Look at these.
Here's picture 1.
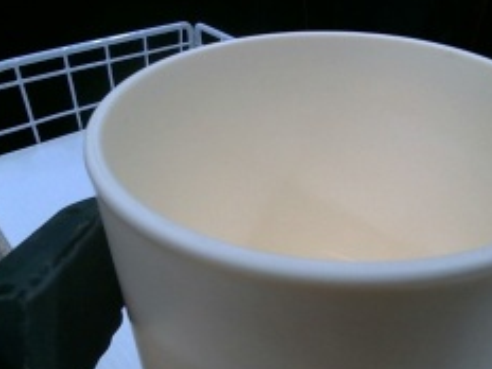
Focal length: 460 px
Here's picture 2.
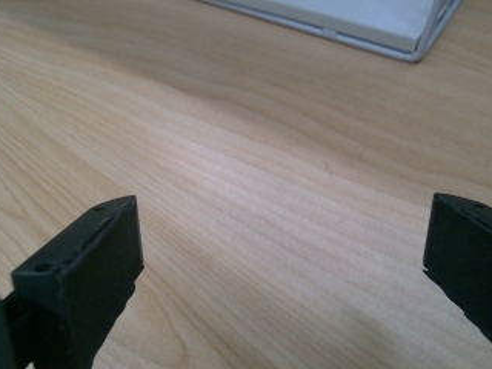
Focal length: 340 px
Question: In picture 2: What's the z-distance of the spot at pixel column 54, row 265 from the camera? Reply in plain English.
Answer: It's about 6.1 cm away.

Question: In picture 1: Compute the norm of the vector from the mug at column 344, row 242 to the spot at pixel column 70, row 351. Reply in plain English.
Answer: Roughly 8.9 cm in a straight line.

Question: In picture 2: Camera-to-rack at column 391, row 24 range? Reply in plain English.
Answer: Roughly 19.9 cm from the viewpoint.

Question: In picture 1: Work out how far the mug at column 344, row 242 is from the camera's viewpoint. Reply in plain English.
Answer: Estimated at 14.1 cm.

